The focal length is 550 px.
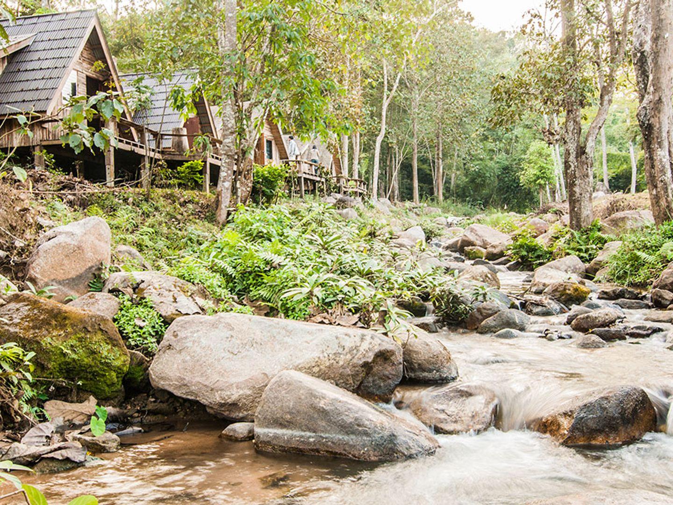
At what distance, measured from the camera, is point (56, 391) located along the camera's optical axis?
5.19 metres

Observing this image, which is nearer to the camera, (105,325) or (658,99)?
(105,325)

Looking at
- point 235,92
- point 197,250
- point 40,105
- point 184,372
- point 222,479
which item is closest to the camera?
point 222,479

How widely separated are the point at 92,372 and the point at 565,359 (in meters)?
5.64

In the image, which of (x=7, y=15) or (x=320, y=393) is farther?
(x=320, y=393)

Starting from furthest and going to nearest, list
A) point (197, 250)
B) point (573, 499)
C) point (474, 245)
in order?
point (474, 245), point (197, 250), point (573, 499)

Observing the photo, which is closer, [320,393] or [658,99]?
[320,393]

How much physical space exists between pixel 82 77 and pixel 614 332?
16.6 m

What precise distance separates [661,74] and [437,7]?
74.9ft

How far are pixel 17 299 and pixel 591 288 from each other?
11115 mm

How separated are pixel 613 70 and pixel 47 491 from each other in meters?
16.8

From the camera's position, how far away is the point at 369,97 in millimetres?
37531

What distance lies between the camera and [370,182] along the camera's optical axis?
46.9m

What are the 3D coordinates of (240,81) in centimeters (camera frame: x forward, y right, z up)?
(1205, -210, 377)

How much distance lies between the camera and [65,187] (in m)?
10.6

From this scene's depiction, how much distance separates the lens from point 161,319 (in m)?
6.27

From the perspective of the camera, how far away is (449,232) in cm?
2648

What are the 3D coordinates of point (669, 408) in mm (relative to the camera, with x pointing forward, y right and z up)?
(5406, 3278, -1541)

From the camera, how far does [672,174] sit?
531 inches

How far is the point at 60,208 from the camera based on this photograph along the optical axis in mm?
8961

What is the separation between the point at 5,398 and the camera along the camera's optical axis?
4500 mm

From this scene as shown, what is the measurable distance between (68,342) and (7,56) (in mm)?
13672

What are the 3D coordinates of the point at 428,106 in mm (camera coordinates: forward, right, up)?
(36781, 6191, 9765)
